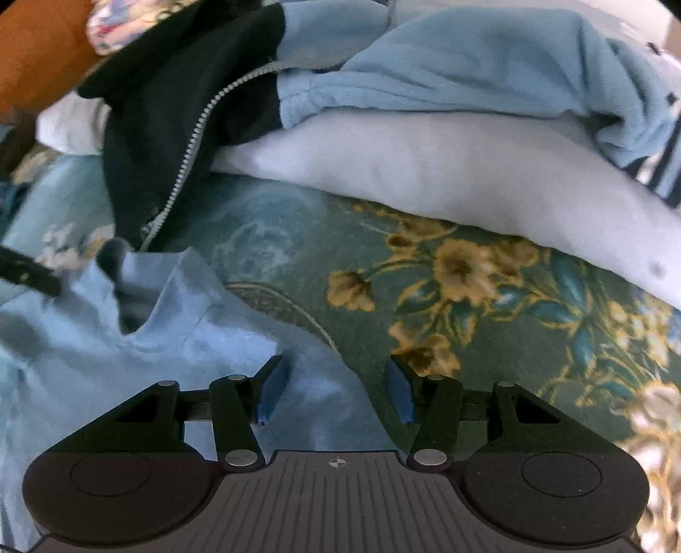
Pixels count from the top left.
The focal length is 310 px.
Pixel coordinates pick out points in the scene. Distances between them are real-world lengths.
Measured point to point, the spot at pixel (371, 217) and the spot at pixel (303, 300) are 6.6 centimeters apart.
Measured from the camera, the spot at pixel (371, 217) is 19.3 centimeters away.
Along the camera's viewing axis, the spot at pixel (263, 140) is 18.3 centimeters out.
